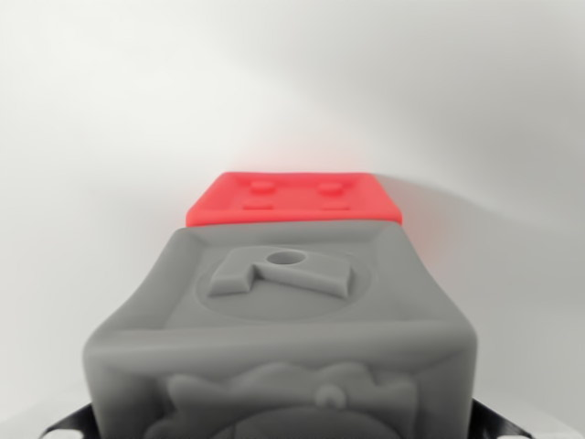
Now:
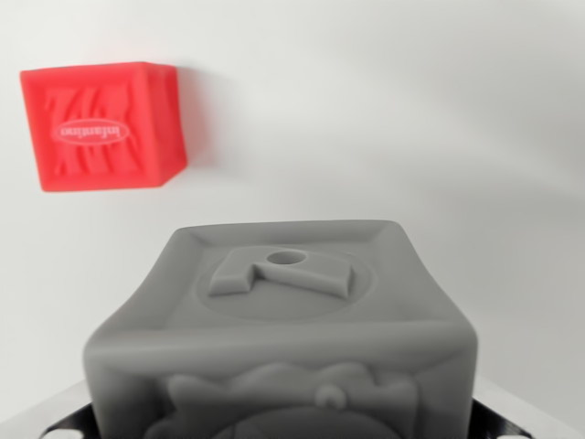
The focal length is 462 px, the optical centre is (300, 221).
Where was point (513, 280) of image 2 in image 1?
out of view
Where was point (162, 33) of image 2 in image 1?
[362, 128]
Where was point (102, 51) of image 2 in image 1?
[270, 148]
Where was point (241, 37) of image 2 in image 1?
[479, 139]
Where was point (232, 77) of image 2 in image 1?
[454, 194]
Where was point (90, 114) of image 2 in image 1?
hidden
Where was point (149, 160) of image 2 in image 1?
hidden
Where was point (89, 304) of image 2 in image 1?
out of view
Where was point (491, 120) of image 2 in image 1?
out of view
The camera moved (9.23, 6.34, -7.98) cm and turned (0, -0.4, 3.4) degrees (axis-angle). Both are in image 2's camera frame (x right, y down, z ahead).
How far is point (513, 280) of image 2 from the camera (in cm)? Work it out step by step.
Same point in image 1: out of view, so can't triangulate
Depth by eye ≈ 27.9 cm
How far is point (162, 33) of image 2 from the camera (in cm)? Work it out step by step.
Same point in image 1: (362, 128)
Lens distortion: small
Without the rotation = (362, 128) rotated by (0, 0.4, -3.4) degrees = (360, 124)
Parallax in x = 360 − 162 = 198 px
Pixels from centre = 360 − 300 = 60 px
Depth = (focal length × move right − pixels from centre × move ahead) / parallax = (462 × 9.23 − 60 × (-7.98)) / 198 = (4264.26 − (-478.8)) / 198 = 4743.06 / 198 = 24.0 cm
